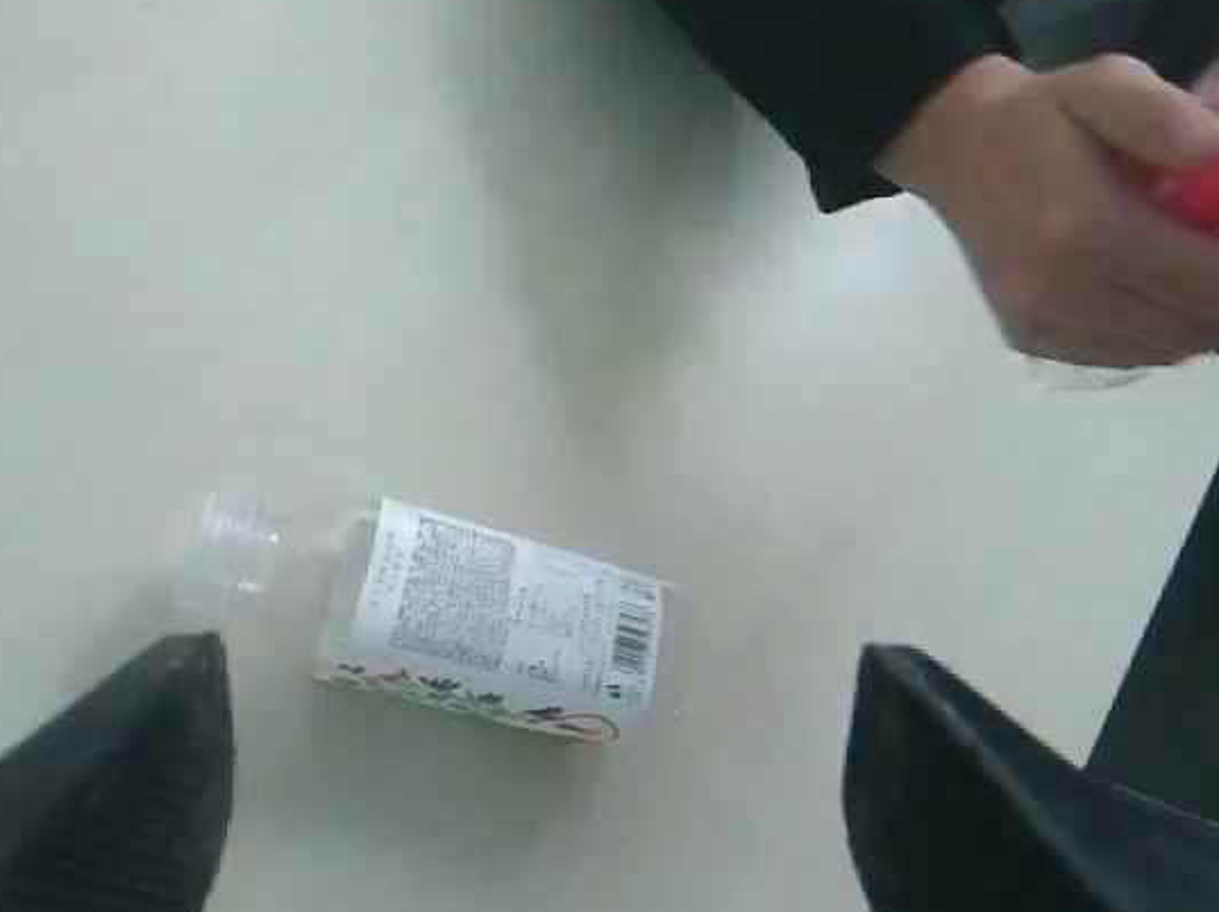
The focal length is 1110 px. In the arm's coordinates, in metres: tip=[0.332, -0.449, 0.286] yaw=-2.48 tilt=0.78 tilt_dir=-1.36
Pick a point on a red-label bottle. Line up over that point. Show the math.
Red-label bottle: pixel (1217, 184)
Spot straight below the gripper: (191, 780)
Gap right in the image ≈ 0.209 m
Gap up in the image ≈ 0.143 m
Image right, in the arm's axes = (cos(yaw), sin(yaw)) = (cos(-2.48), sin(-2.48)) = (-0.789, -0.614)
Image up, in the arm's axes = (-sin(yaw), cos(yaw)) = (0.614, -0.789)
Move = gap right × image right + gap up × image up = 0.209 × (-0.789, -0.614) + 0.143 × (0.614, -0.789) = (-0.077, -0.241) m
Goal = tip + move = (0.332, -0.449) + (-0.077, -0.241) = (0.255, -0.690) m
Distance to move = √((-0.077)² + (-0.241)²) = 0.253 m
Lined up to begin with (within 0.02 m)? 0.253 ≥ 0.02, so no
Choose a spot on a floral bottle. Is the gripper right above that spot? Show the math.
Floral bottle: pixel (505, 622)
Spot straight below the gripper: (191, 780)
Gap right in the image ≈ 0.090 m
Gap up in the image ≈ 0.050 m
Image right, in the arm's axes = (cos(yaw), sin(yaw)) = (cos(-2.48), sin(-2.48)) = (-0.789, -0.614)
Image up, in the arm's axes = (-sin(yaw), cos(yaw)) = (0.614, -0.789)
Move = gap right × image right + gap up × image up = 0.090 × (-0.789, -0.614) + 0.050 × (0.614, -0.789) = (-0.040, -0.095) m
Goal = tip + move = (0.332, -0.449) + (-0.040, -0.095) = (0.292, -0.544) m
Distance to move = √((-0.040)² + (-0.095)²) = 0.103 m
Lined up (within 0.02 m)? 0.103 ≥ 0.02, so no
